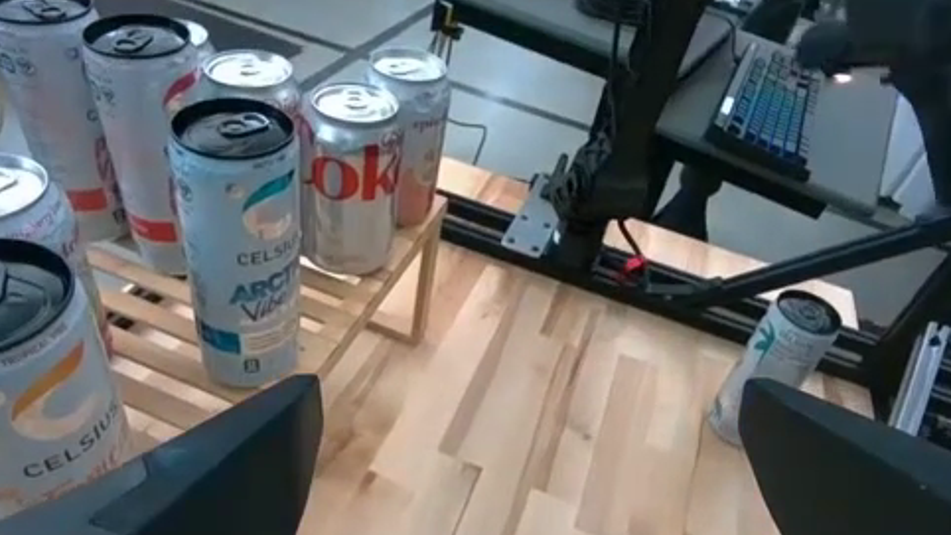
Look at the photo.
[request] To get closer to the pale can at (235, 147), which way should the gripper slide sideways in the camera's view, right or left?
1. right
2. left
[reply] 2.
[request] If the camera image were accidentally flipped horizontally twice, which side of the gripper would the silver-and-red can at (139, 46) be on, right or left?
1. left
2. right
[reply] 1.
[request] If you kept only the pixel columns with index below width / 2, would the silver-and-red can at (139, 46) still be visible?
1. yes
2. no
[reply] 1.
[request] Swiping the silver Diet Coke can at (354, 109) toward the gripper: left or right, from the camera's view?
1. left
2. right
[reply] 2.
[request] Which way, left or right, would I slide the gripper in a photo edit to move it toward the pale can at (235, 147)?
1. left
2. right
[reply] 1.
